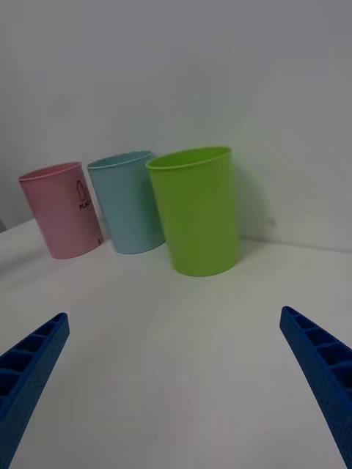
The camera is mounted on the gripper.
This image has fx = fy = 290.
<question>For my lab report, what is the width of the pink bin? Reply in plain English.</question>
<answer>Around 13.9 cm across.</answer>
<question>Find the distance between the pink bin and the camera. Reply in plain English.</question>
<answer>Roughly 66.8 cm from the viewpoint.</answer>
